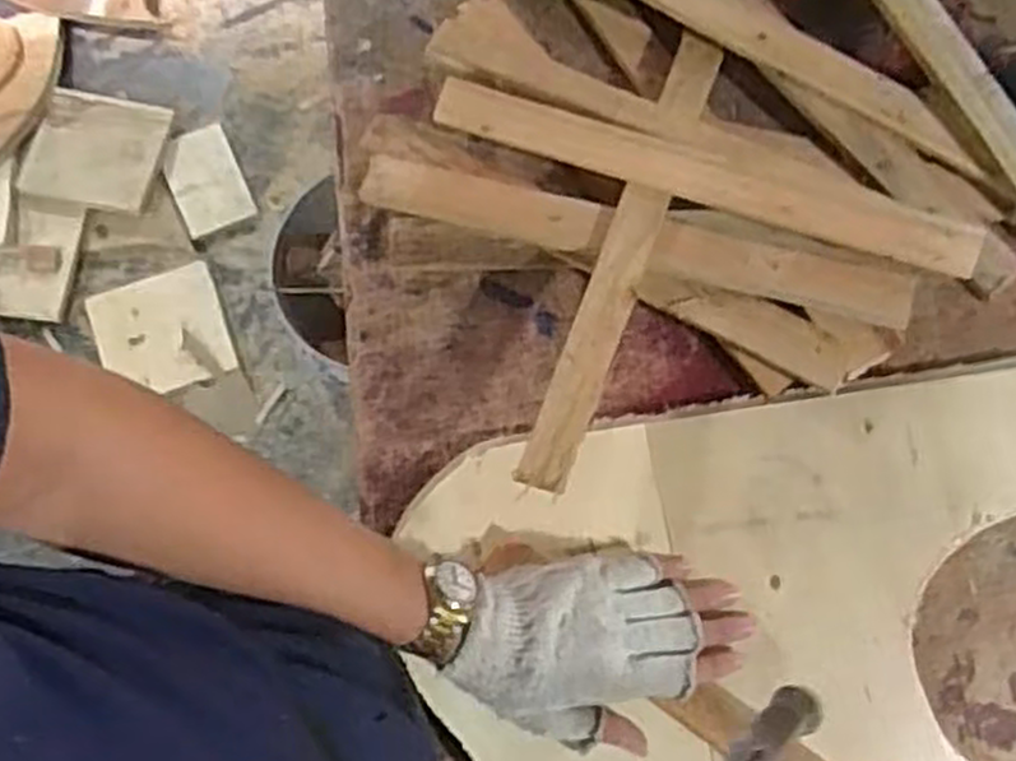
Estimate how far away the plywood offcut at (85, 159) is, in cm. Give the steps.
Opposite edges: (30, 138), (161, 171)
True size ≈ 21.4 cm
Size in the image = √((161 - 30)² + (171 - 138)²) = 135 px
Focal length ≈ 970 px
Depth = focal length · true size / size in the image = 970 · 21.4 / 135 = 153.8 cm
